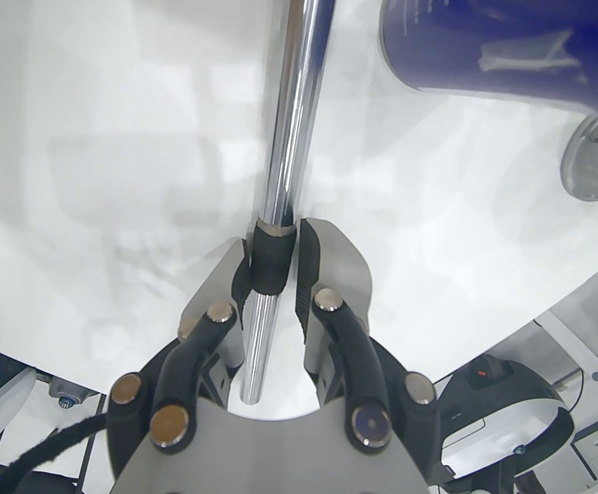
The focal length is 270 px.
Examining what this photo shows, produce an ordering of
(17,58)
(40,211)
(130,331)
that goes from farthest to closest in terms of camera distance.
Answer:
(130,331) → (40,211) → (17,58)

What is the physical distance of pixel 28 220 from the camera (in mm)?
117

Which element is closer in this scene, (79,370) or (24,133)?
(24,133)

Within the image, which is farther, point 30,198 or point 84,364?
point 84,364

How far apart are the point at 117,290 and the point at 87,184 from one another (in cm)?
6.2

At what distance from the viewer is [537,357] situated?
1260 millimetres

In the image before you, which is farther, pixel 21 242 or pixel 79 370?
pixel 79 370

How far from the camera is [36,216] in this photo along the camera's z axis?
116 mm

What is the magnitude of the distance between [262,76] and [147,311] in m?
0.14

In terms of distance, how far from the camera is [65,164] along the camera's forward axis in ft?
0.35

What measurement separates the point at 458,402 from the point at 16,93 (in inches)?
55.43

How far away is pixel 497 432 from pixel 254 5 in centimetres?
138.6

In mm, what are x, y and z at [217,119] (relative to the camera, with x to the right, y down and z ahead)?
(-35, -51, 106)

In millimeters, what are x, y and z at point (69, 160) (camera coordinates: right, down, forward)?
(-100, -37, 106)

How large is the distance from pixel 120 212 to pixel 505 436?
138.6 cm

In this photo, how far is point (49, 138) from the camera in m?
0.10

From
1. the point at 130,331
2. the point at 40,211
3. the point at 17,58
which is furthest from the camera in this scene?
the point at 130,331

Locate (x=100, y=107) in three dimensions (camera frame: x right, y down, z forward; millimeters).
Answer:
(-80, -55, 97)

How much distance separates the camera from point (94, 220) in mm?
121

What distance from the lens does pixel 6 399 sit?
42.5 centimetres

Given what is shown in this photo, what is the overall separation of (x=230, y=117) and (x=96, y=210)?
78 mm

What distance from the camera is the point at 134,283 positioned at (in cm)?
14.2

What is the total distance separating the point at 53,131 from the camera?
0.10m
